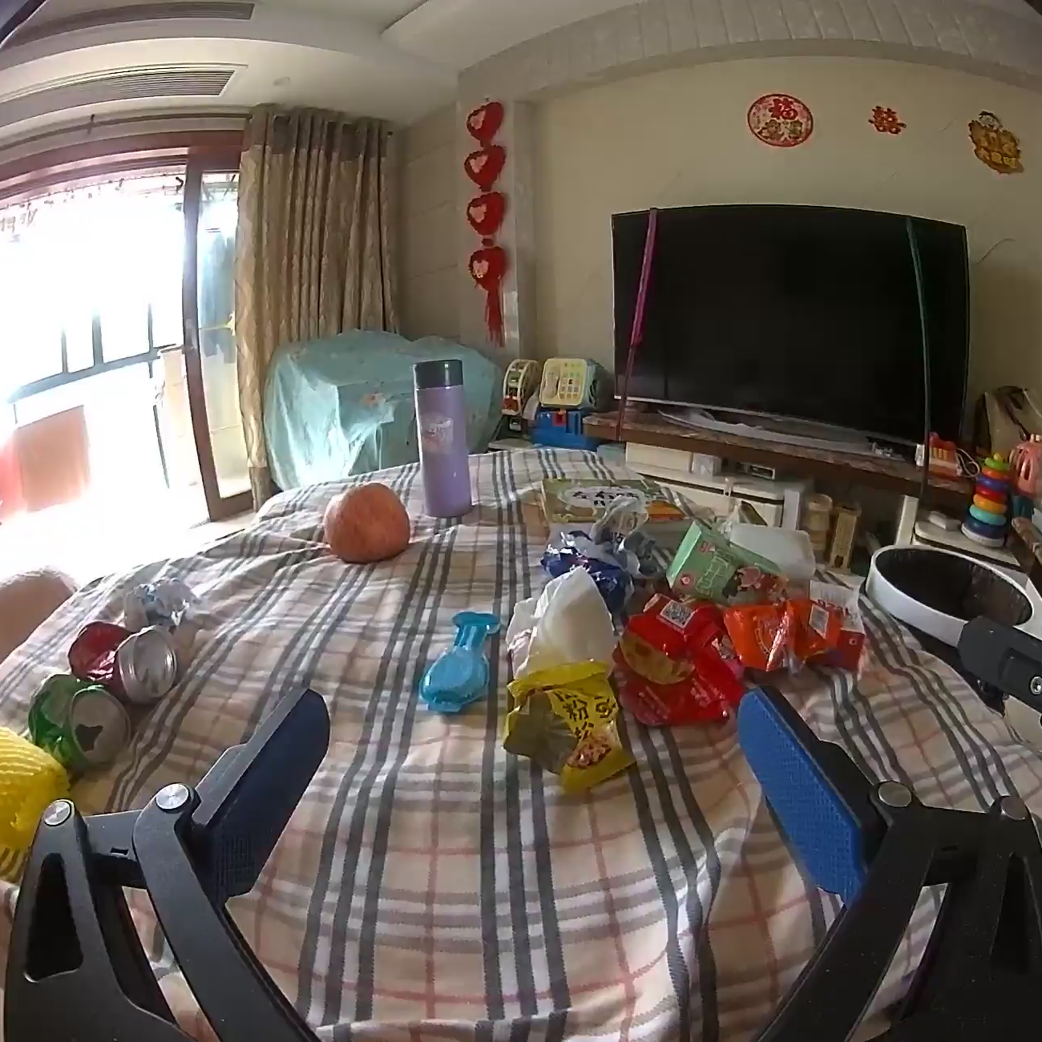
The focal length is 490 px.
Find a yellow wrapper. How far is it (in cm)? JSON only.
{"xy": [561, 721], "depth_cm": 24.0}
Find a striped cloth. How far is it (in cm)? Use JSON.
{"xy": [432, 891], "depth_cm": 17.9}
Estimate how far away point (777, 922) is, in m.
0.147
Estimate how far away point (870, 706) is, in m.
0.265
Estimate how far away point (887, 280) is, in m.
0.972
